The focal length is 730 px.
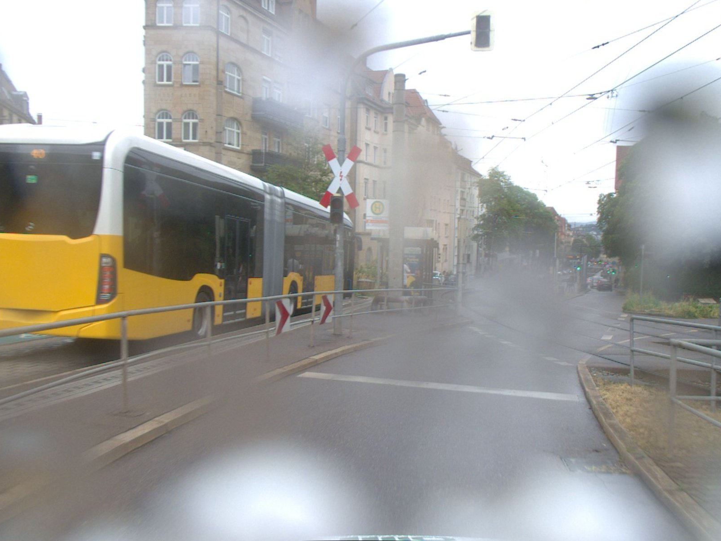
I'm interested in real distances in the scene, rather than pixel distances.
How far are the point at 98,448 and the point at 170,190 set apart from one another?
34.9 feet

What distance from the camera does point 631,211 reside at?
6863 cm

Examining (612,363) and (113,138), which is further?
(612,363)

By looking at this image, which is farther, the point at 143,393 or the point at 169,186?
the point at 169,186

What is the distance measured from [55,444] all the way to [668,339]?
17520mm

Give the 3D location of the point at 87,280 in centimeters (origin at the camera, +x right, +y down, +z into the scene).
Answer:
(-381, 13, 1014)

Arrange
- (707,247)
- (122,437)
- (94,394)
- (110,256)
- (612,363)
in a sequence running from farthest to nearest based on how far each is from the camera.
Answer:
(707,247) → (612,363) → (110,256) → (94,394) → (122,437)

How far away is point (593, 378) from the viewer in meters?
10.8

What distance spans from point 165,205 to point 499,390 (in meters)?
8.76

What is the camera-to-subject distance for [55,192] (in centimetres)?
1021

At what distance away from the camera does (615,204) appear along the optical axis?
7415cm

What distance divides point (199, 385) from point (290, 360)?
281cm

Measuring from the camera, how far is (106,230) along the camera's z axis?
10070 mm

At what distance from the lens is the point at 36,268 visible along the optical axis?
1024 centimetres

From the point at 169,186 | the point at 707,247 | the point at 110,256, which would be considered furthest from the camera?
the point at 707,247

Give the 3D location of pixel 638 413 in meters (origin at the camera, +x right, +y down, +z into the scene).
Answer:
(3.09, 1.51, 8.10)

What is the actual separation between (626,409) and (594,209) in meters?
69.6

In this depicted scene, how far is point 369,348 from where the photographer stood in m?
14.2

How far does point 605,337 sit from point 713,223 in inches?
1276

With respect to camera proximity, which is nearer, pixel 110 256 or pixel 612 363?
pixel 110 256

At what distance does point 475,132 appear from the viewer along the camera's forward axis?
22631mm

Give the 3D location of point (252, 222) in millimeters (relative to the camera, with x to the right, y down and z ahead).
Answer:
(-2343, -983, 15738)

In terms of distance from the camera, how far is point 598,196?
7560 centimetres
